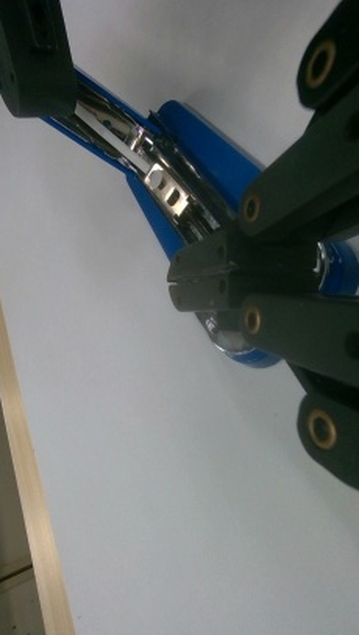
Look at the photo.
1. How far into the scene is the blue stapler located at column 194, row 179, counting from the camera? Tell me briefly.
I'd estimate 12.8 cm.
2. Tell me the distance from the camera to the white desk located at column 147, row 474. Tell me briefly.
Roughly 17.5 cm from the viewpoint.
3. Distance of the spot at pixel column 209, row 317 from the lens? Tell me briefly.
It's roughly 11.7 cm from the lens.
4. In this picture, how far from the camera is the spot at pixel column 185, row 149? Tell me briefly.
I'd estimate 14.9 cm.
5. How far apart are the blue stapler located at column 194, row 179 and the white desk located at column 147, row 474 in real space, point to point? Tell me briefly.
I get 14.3 cm.
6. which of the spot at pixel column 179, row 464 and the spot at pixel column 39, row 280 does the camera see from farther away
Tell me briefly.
The spot at pixel column 39, row 280 is further away.
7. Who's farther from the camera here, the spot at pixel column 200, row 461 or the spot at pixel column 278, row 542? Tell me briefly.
The spot at pixel column 200, row 461, it's more distant.
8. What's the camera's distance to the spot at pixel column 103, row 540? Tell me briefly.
19.7 cm or so.
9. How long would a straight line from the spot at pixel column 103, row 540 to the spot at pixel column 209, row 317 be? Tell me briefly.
~16.3 cm
